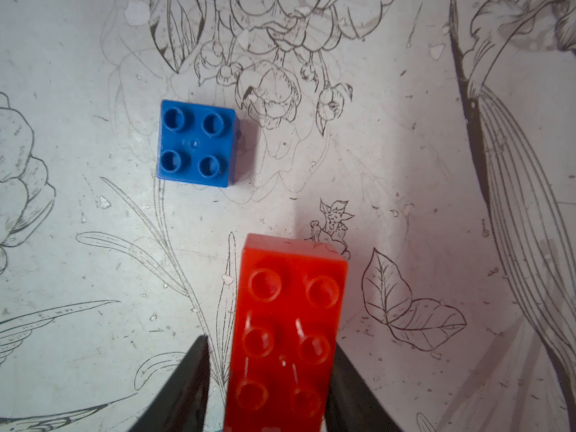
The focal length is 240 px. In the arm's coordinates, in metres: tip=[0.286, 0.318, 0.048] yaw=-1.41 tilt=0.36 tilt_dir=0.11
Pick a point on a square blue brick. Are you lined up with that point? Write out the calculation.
Square blue brick: pixel (199, 129)
Where the gripper would land: (266, 349)
Error right in the picture ~ -0.028 m
Error up in the picture ~ 0.082 m
Picture right, in the arm's axes = (cos(yaw), sin(yaw)) = (cos(-1.41), sin(-1.41)) = (0.160, -0.987)
Picture up, in the arm's axes = (-sin(yaw), cos(yaw)) = (0.987, 0.160)
Move = error right * picture right + error up * picture up = -0.028 * (0.160, -0.987) + 0.082 * (0.987, 0.160) = (0.076, 0.041) m
Target = tip + move = (0.286, 0.318) + (0.076, 0.041) = (0.362, 0.359) m
Distance to move = sqrt(0.076**2 + 0.041**2) = 0.086 m
Lined up (within 0.02 m)? 0.086 >= 0.02, so no
